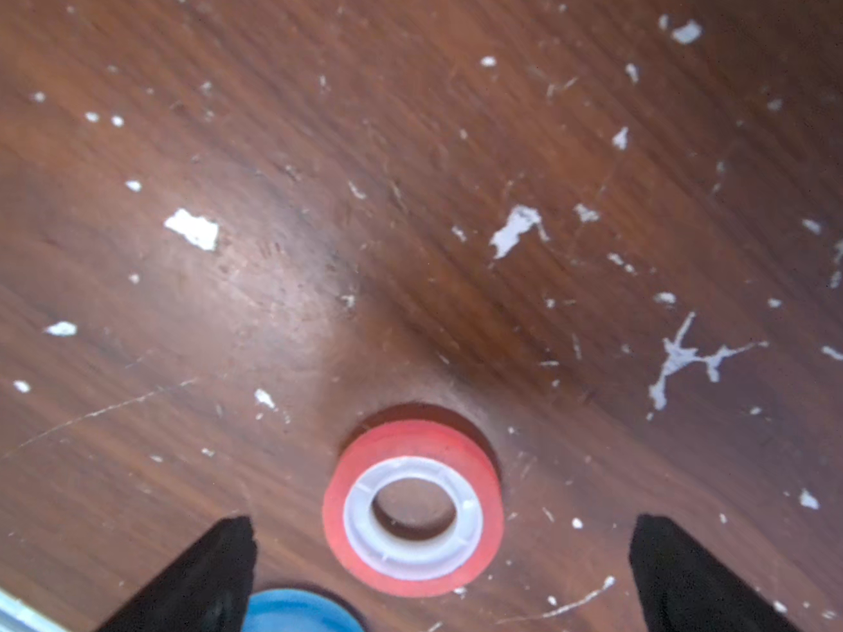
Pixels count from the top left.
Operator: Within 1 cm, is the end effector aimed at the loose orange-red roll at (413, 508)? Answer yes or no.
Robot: no
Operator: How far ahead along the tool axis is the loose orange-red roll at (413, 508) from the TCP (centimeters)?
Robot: approx. 3.0 cm
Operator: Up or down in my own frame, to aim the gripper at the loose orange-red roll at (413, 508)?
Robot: down
